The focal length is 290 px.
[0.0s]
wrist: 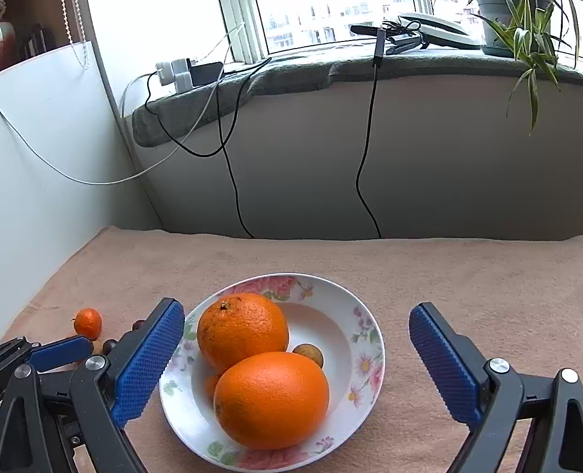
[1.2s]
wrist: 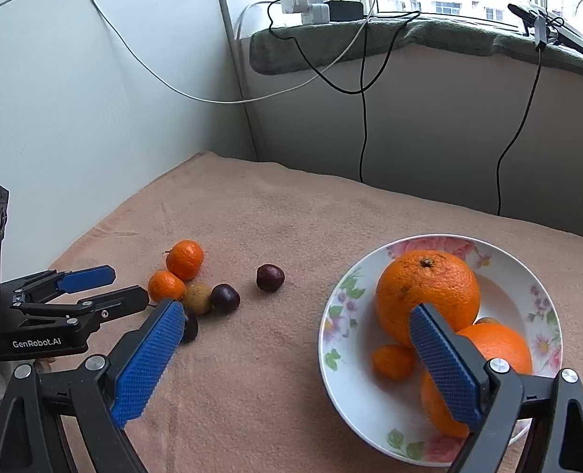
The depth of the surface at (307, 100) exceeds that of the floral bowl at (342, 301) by twenty-six centimetres.
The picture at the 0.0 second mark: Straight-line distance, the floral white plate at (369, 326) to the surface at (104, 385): nineteen centimetres.
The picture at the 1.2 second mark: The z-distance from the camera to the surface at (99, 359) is seven centimetres.
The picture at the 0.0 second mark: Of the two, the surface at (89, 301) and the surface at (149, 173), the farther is the surface at (149, 173).
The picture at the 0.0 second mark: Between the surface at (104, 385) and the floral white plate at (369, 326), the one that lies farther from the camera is the floral white plate at (369, 326).
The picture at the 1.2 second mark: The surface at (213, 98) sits forty-nine centimetres from the camera.
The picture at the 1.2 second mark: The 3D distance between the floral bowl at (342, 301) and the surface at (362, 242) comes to nine centimetres.
